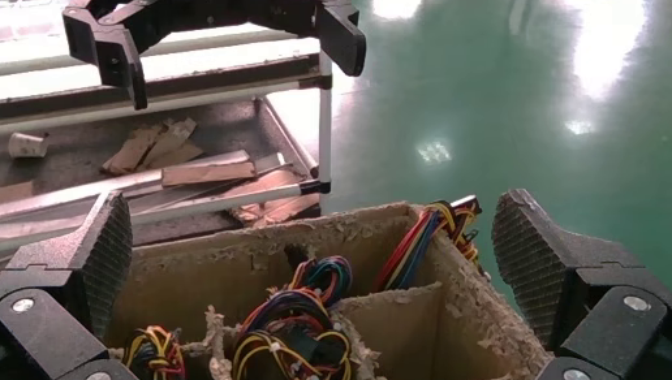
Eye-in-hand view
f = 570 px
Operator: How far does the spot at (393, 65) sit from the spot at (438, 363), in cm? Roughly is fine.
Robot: 300
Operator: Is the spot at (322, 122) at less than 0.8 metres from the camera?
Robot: No.
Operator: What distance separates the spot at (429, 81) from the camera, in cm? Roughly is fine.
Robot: 317
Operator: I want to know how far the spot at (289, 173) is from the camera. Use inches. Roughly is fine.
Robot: 62
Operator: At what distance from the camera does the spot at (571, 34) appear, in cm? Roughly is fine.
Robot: 375
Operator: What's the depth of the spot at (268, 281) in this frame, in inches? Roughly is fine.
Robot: 19
